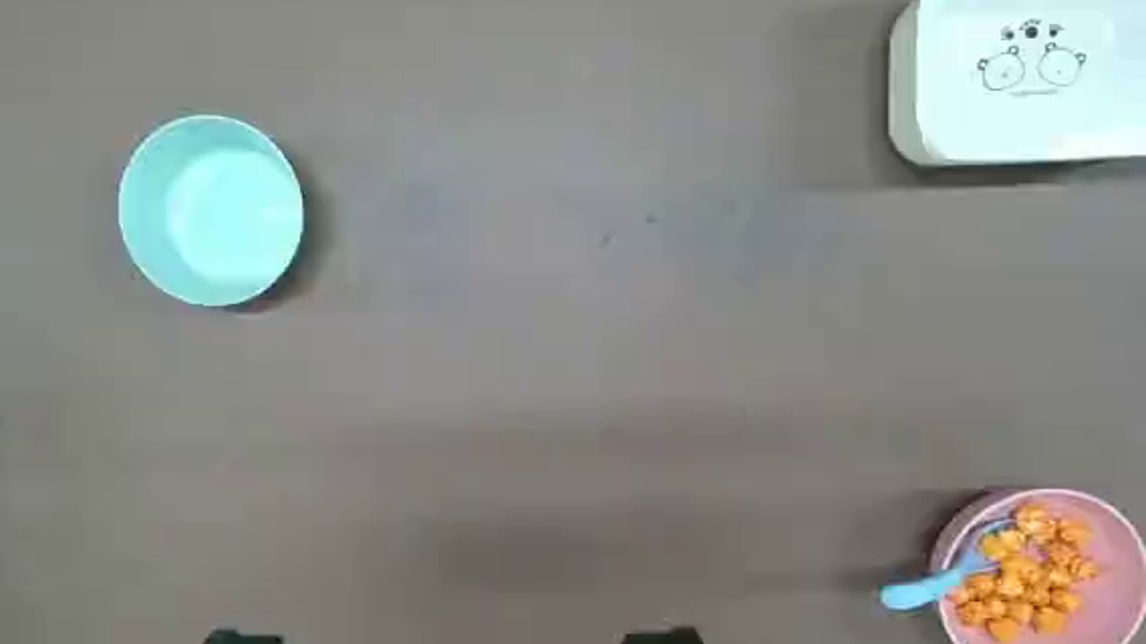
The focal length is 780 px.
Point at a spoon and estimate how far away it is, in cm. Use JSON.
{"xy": [929, 588], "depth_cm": 49.5}
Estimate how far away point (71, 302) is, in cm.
54.7
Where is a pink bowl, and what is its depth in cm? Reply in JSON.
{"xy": [1108, 620], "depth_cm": 51.8}
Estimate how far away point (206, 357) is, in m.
0.551
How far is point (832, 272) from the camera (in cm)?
53.5
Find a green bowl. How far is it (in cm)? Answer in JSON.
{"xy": [212, 210], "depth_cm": 53.5}
